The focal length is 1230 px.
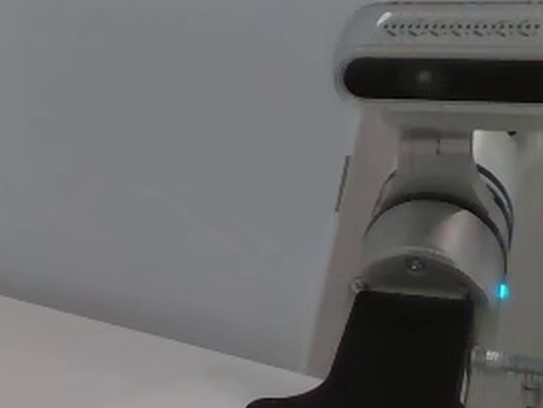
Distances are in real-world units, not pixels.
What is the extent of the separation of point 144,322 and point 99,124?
6.12 inches

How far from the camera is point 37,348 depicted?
2.685 ft

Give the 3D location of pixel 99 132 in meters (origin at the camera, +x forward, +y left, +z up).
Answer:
(0.917, 0.129, 0.054)

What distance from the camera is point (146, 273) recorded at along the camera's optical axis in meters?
0.934

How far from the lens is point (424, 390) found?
442 millimetres

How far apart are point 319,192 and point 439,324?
0.484 metres

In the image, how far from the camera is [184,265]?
933 millimetres

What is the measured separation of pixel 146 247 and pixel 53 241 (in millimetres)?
72

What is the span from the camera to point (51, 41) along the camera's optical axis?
90.6cm

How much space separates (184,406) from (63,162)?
0.240 m

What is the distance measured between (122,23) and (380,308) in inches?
19.94

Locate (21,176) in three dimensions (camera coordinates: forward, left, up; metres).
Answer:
(0.923, 0.190, 0.020)

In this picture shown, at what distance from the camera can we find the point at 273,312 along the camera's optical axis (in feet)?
3.082

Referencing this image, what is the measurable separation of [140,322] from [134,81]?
0.184 m

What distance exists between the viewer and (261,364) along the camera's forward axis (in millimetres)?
896

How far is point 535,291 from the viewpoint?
1877 millimetres

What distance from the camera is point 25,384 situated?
2.441ft

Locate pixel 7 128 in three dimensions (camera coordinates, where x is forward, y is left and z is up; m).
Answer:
(0.917, 0.200, 0.057)
